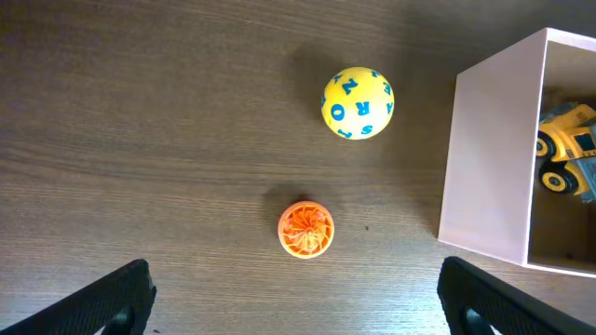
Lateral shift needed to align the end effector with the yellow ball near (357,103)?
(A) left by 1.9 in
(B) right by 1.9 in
B
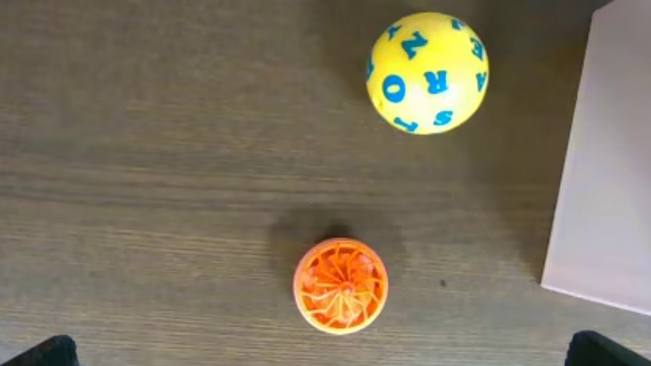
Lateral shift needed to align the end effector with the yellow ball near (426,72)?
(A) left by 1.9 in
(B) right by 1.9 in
B
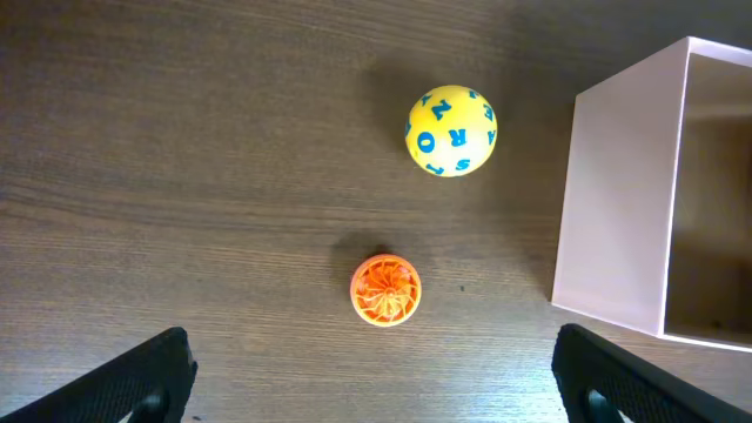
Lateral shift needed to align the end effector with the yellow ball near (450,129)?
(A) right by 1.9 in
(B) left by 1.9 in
A
